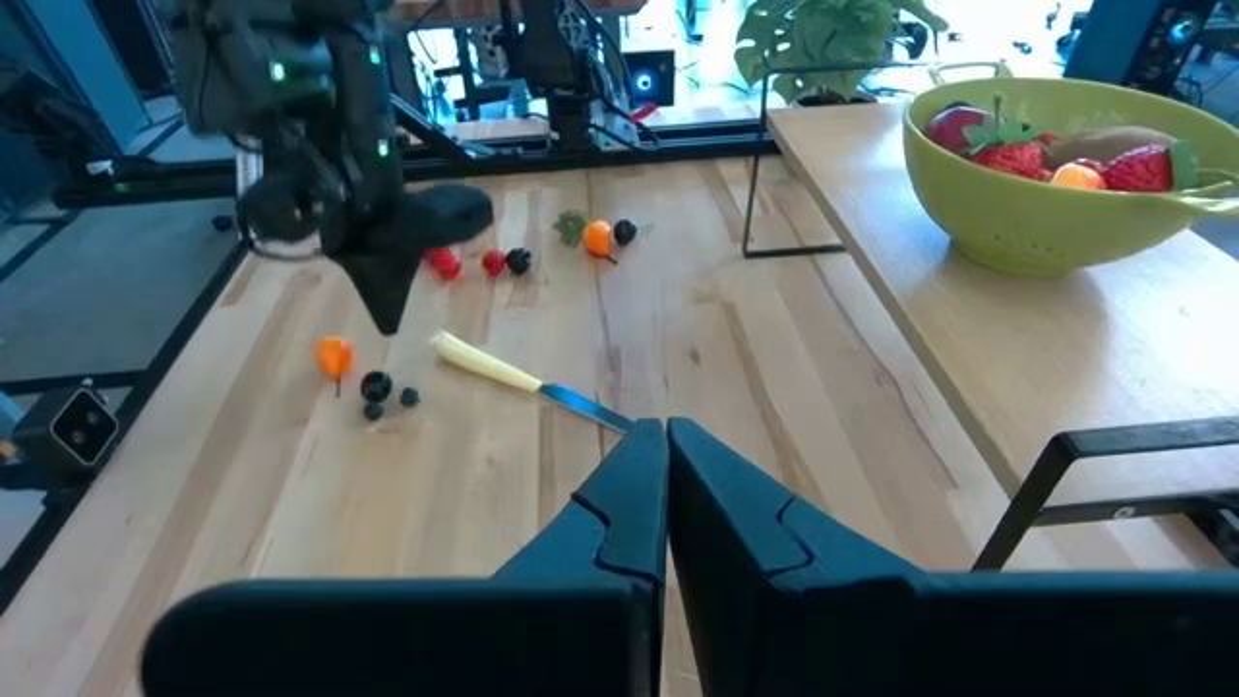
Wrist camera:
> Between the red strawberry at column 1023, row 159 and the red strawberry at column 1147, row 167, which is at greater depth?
the red strawberry at column 1023, row 159
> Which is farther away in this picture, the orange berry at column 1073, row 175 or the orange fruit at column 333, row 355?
the orange fruit
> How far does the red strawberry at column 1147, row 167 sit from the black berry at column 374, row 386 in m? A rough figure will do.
0.47 meters
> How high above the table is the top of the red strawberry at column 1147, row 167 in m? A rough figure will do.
0.23 meters
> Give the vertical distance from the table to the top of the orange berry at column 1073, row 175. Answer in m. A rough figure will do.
0.22 meters
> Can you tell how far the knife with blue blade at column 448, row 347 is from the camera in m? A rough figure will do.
0.52 meters
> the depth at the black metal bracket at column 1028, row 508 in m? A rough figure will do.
0.23 meters
